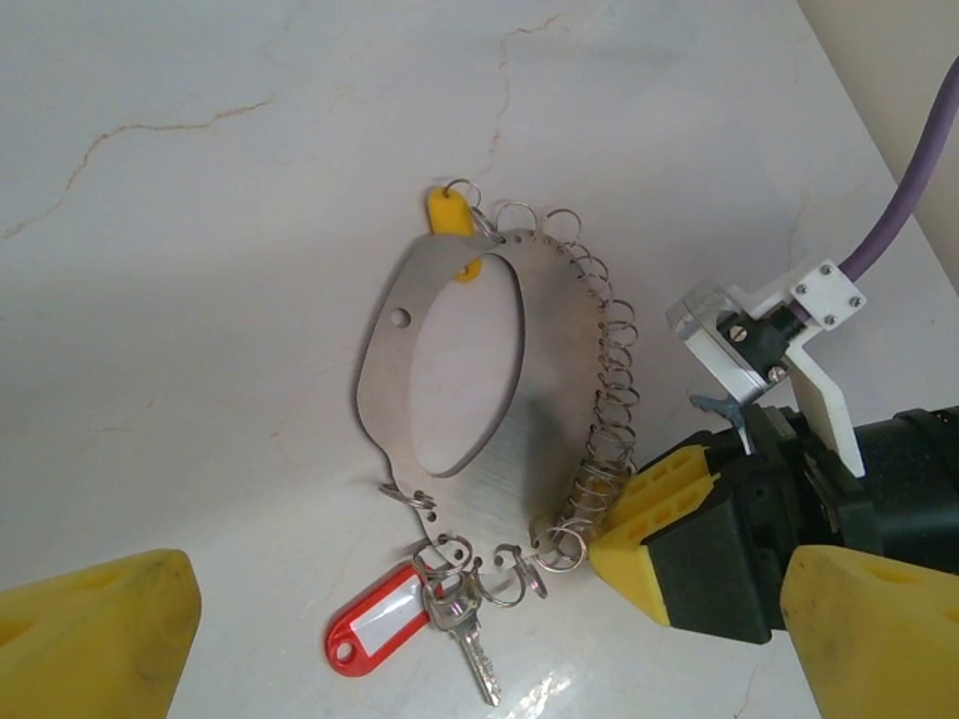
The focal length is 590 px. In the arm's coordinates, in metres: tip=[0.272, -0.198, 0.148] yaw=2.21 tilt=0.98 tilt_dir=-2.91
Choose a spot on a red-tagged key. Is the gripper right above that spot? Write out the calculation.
Red-tagged key: pixel (393, 629)
Where the gripper would land: (289, 602)
Gap right in the picture ≈ 0.038 m
Gap up in the picture ≈ -0.009 m
Picture right, in the arm's axes = (cos(yaw), sin(yaw)) = (cos(2.21), sin(2.21)) = (-0.597, 0.803)
Picture up, in the arm's axes = (-sin(yaw), cos(yaw)) = (-0.803, -0.597)
Move = gap right × picture right + gap up × picture up = 0.038 × (-0.597, 0.803) + (-0.009) × (-0.803, -0.597) = (-0.015, 0.036) m
New position = tip + move = (0.272, -0.198) + (-0.015, 0.036) = (0.257, -0.162) m
Distance to move = √((-0.015)² + 0.036²) = 0.039 m
Lined up (within 0.02 m)? 0.039 ≥ 0.02, so no
